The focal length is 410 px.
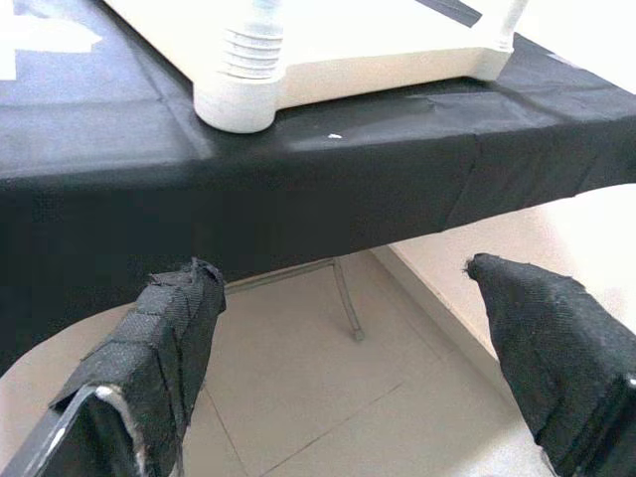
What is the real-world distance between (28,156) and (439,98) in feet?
1.10

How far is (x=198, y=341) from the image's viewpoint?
8.2cm

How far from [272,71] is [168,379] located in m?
0.20

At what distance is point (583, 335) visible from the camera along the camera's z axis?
0.224 ft

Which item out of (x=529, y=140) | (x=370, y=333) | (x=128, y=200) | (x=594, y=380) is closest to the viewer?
(x=594, y=380)

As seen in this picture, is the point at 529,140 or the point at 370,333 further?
the point at 370,333

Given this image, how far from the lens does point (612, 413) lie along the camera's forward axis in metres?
0.06

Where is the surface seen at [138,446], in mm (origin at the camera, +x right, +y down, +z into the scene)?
(-29, 33, 65)

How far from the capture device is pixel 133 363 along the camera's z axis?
6.3 cm

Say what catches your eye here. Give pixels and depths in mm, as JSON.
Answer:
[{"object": "corner socket", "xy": [238, 99], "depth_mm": 235}]

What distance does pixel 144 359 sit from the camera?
64 mm

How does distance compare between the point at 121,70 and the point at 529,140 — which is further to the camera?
the point at 529,140

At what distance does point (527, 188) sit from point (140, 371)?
1.511 feet

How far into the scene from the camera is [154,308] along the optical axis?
75 millimetres

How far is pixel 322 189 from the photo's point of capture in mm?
282

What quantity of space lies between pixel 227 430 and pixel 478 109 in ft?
2.33

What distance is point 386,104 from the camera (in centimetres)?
34.8

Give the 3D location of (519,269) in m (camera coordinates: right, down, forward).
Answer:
(0.045, 0.007, 0.091)
